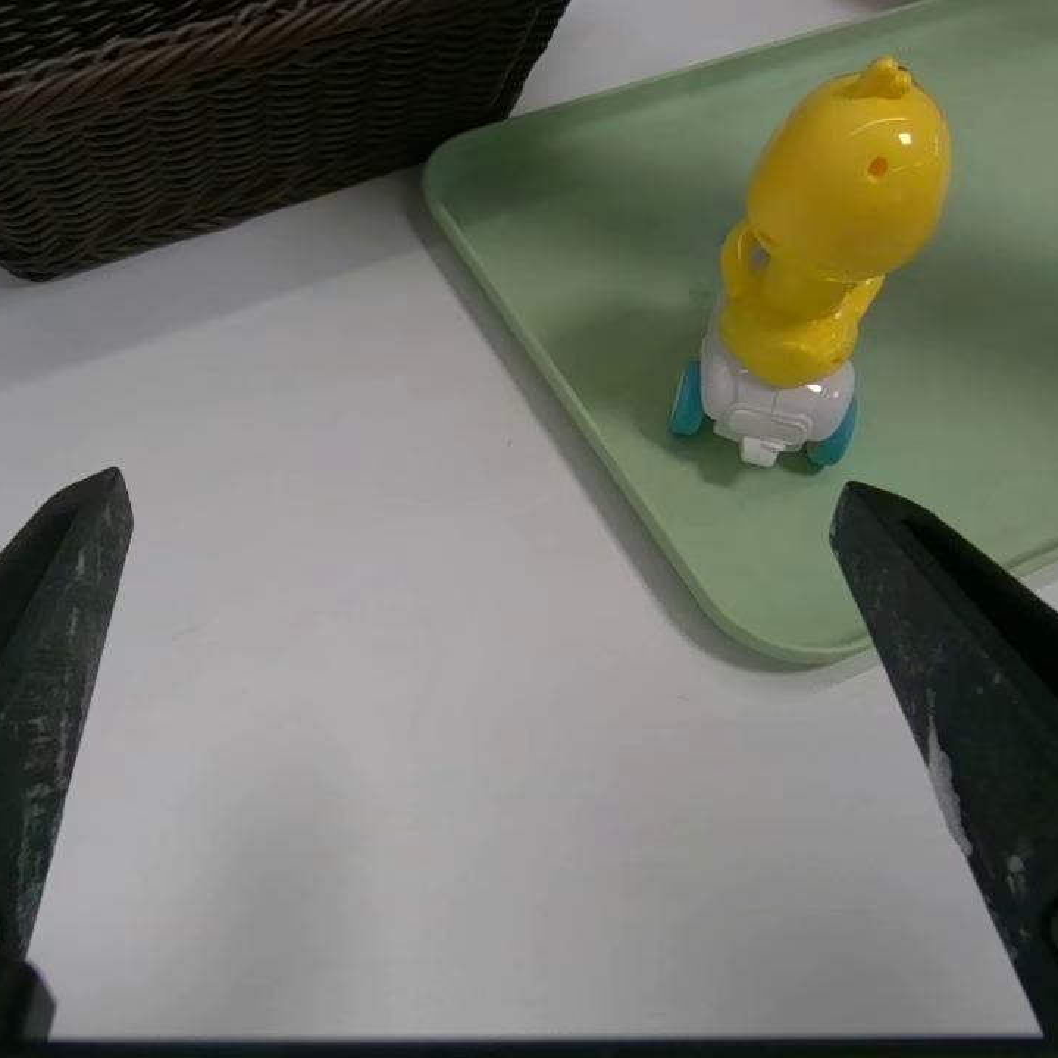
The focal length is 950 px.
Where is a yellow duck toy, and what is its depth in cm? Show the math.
Position in the image: (848, 188)
Edges: (742, 455), (898, 63)
Apparent size = sqrt((898 - 742)**2 + (455 - 63)**2) = 422 px
Physical size ~ 11.6 cm
Depth = focal length * physical size / apparent size = 950 * 11.6 / 422 = 26.1 cm
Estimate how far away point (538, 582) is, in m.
0.30
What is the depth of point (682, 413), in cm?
31.6
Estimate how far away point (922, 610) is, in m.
0.10
